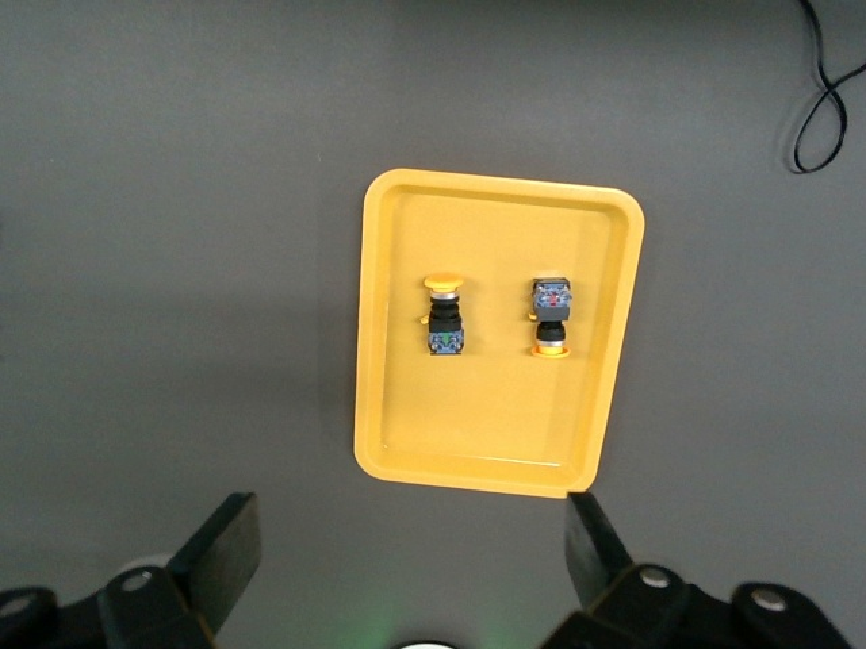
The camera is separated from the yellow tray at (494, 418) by 58.7 centimeters.
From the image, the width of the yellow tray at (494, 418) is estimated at 26.6 centimeters.
